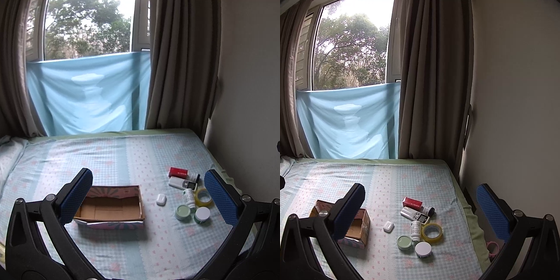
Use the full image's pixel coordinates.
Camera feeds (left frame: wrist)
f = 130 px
Of the white-lidded jar near (x=202, y=214) and the yellow tape roll near (x=203, y=197), the more distant from the viewpoint is the yellow tape roll.
The direct distance between the white earbud case near (x=161, y=199) and the open cardboard box near (x=110, y=207) works out to 265 mm.
The green-lidded jar near (x=183, y=211) has a depth from the camera of 537 mm.
From where the picture was taken, the white remote near (x=182, y=183) is about 700 mm away.
The z-distance from the camera to the bed near (x=128, y=155) is 946 mm.
